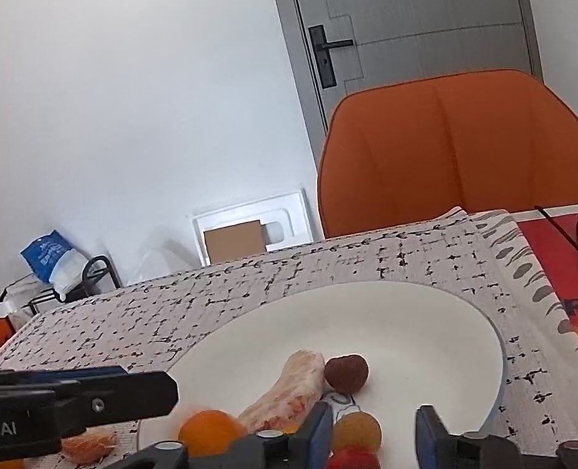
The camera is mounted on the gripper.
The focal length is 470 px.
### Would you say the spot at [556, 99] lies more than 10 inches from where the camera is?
yes

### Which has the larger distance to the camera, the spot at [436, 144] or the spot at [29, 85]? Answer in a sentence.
Of the spot at [436, 144] and the spot at [29, 85], the one sitting further away is the spot at [29, 85].

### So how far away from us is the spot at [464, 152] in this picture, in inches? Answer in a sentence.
Along the camera's viewing axis, the spot at [464, 152] is 29.3 inches out.

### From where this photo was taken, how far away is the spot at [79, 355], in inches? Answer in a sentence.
Looking through the camera, the spot at [79, 355] is about 17.5 inches away.

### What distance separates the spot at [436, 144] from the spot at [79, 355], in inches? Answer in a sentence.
Going straight from the spot at [436, 144] to the spot at [79, 355] covers 24.3 inches.

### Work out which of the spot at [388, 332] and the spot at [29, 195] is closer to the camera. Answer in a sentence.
Weighing the spot at [388, 332] against the spot at [29, 195] for camera distance, the nearer is the spot at [388, 332].

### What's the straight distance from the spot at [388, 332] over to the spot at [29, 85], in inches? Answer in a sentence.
The direct distance between the spot at [388, 332] and the spot at [29, 85] works out to 83.6 inches.

